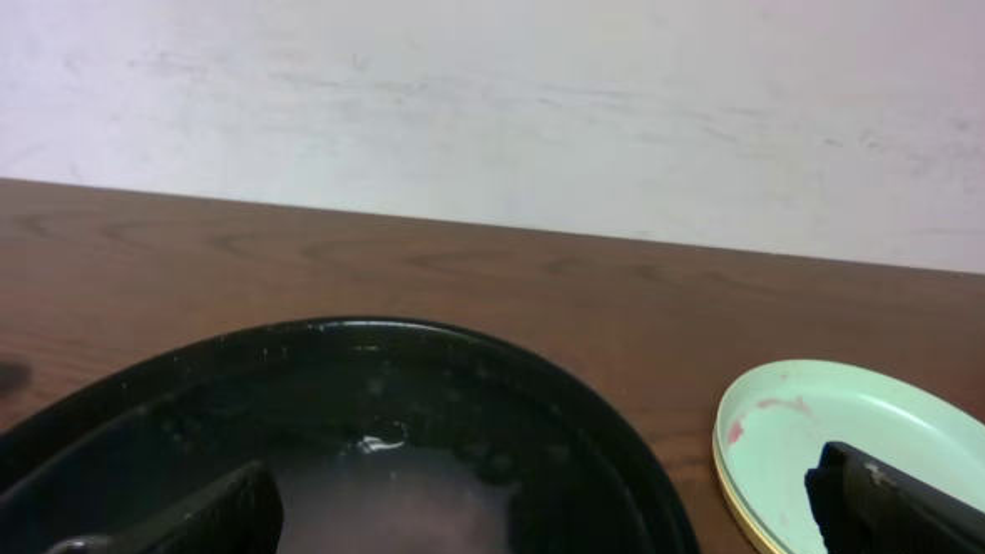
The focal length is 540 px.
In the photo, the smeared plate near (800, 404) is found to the right of the gripper.
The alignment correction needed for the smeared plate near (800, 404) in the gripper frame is 7.2 inches right and 5.8 inches down.
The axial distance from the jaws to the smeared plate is 9.3 inches.
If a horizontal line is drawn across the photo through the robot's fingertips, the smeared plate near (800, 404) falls above it.
